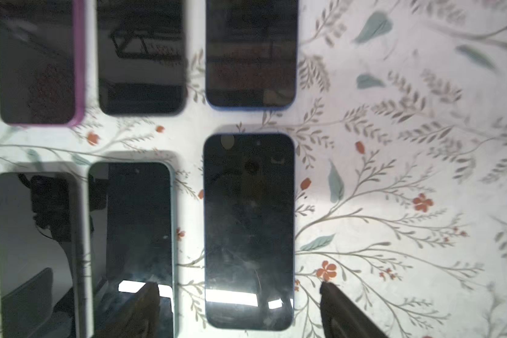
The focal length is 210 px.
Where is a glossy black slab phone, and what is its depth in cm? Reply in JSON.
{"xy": [141, 65], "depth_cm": 16.3}
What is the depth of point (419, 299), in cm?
16.4
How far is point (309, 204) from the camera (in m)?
0.167
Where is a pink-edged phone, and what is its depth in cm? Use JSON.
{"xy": [39, 28], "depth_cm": 16.3}
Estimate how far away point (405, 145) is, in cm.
16.1
